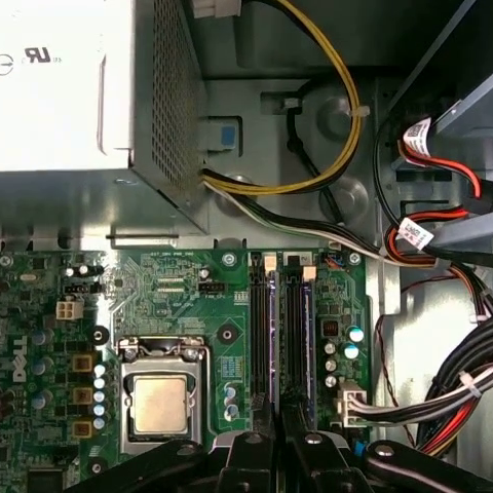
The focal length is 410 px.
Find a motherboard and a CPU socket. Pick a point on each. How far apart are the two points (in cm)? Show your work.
Motherboard: at (104, 356), depth ≈ 23.5 cm
CPU socket: at (165, 382), depth ≈ 22.7 cm
Offset across the image ≈ 3.9 cm
Depth offset = 23.5 − 22.7 = 0.8 cm
Straight-line distance = √(offset across the image² + depth offset²) = √(3.9² + 0.8²) = 4.0 cm
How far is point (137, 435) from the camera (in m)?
0.227
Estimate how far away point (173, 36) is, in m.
0.149
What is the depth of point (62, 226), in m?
0.201
